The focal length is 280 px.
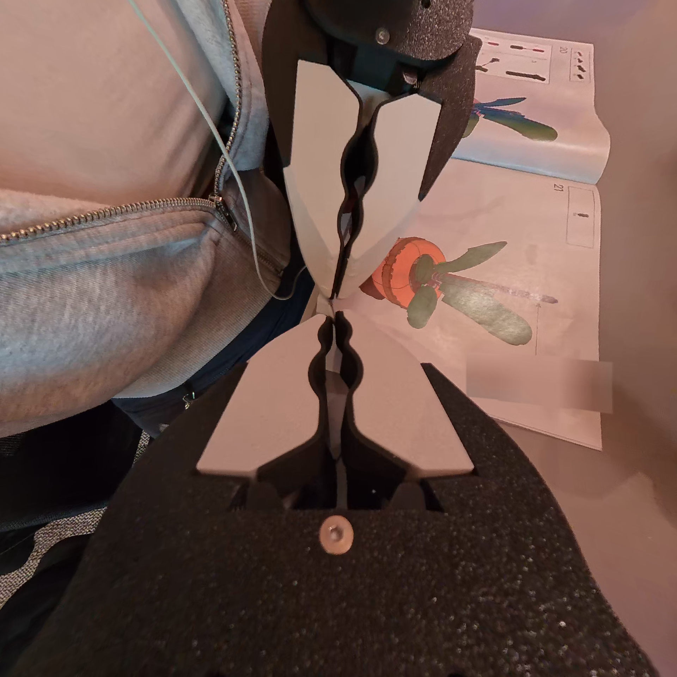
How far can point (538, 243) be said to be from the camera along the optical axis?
7.83 inches

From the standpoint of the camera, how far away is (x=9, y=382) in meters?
0.12

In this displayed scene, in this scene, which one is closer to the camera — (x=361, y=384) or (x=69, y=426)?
(x=361, y=384)

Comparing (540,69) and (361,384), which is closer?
(361,384)

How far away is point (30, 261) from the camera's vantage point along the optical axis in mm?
106

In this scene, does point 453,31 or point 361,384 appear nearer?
point 361,384

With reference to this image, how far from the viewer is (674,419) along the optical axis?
0.15 meters

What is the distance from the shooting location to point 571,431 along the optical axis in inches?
6.06

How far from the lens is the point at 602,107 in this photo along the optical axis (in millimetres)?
251

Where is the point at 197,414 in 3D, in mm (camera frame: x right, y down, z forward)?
(-37, 20, 76)

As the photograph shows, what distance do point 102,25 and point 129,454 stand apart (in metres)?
0.38

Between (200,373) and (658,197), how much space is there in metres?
0.39

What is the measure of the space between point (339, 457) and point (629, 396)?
0.17m

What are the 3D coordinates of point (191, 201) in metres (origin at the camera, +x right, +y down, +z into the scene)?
(-0.082, -0.077, 0.159)

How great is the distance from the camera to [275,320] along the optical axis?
10.76 inches

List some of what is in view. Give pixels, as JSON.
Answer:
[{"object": "white cord", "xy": [209, 121]}]

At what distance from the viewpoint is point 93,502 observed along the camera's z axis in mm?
308

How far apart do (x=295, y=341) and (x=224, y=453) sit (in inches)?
1.86
